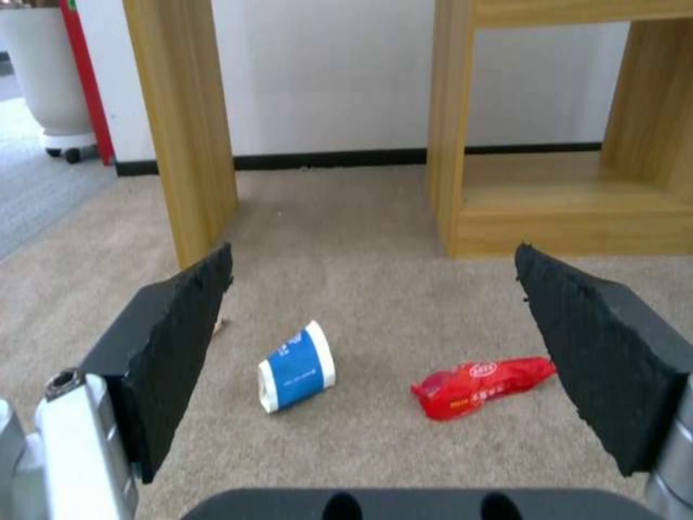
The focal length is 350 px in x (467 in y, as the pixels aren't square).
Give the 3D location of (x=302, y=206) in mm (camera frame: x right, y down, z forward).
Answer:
(-149, -130, 1150)

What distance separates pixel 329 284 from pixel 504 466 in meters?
0.460

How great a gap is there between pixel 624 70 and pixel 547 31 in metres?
0.300

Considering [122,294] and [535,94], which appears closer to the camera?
[122,294]

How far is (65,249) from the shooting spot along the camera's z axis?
1.004 m

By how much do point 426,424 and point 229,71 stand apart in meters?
1.215

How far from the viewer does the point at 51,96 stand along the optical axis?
1.549 m

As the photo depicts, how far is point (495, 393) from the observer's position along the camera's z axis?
0.562m

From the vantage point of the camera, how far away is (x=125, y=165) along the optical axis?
1443 millimetres

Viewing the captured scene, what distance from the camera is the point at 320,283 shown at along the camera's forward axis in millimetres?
830

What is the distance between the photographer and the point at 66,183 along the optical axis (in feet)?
4.709

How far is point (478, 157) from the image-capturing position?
44.85 inches

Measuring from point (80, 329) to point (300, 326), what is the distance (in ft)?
1.540

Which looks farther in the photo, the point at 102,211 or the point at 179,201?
the point at 102,211

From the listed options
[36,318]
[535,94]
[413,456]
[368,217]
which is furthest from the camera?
[535,94]

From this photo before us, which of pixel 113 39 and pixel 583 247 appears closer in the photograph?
pixel 583 247

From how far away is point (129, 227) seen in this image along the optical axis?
1.094m

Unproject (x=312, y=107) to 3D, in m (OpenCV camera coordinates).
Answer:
(-0.138, -0.446, 1.368)

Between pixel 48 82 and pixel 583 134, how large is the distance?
2247 millimetres

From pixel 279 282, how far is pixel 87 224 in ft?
2.450

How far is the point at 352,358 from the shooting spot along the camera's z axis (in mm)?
648

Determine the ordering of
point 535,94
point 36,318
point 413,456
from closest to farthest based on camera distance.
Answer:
point 413,456 < point 36,318 < point 535,94

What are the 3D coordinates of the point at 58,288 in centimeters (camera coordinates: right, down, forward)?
(-70.8, 5.2, 85.2)
